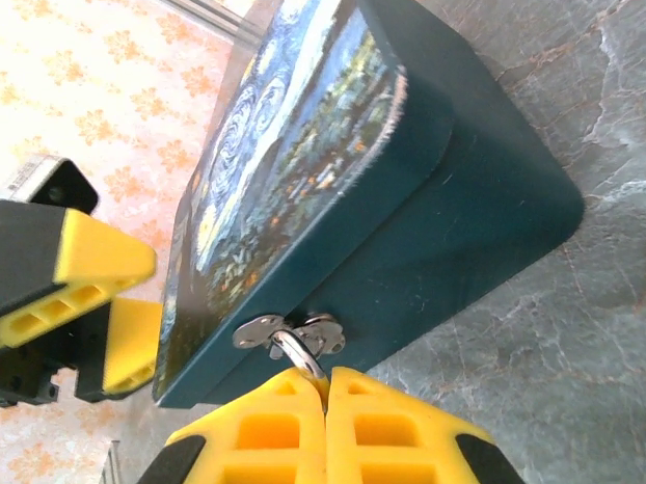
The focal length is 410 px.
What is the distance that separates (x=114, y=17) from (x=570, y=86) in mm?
733

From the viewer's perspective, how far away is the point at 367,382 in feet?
0.273

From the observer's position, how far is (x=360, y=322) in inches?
5.50

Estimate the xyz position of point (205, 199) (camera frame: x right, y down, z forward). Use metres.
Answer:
(-0.056, -0.020, 0.194)

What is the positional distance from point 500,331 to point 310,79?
3.87 inches

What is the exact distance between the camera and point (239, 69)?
578 mm

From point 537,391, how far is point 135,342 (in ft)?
0.695

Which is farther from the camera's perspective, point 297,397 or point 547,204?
point 547,204

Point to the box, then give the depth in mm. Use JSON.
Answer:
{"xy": [459, 219], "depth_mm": 104}

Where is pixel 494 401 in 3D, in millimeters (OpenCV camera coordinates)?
(53, 49, 124)

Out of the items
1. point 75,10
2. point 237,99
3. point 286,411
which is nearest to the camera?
point 286,411

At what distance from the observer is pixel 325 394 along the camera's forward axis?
3.13 inches

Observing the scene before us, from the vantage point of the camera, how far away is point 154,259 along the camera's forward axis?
0.180 metres

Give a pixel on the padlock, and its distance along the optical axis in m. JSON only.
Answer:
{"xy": [294, 351], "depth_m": 0.098}

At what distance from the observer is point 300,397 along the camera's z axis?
78 millimetres

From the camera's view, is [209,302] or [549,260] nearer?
[549,260]

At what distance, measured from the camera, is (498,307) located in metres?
0.132

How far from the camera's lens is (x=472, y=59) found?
15.0cm

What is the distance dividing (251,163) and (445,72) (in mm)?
74
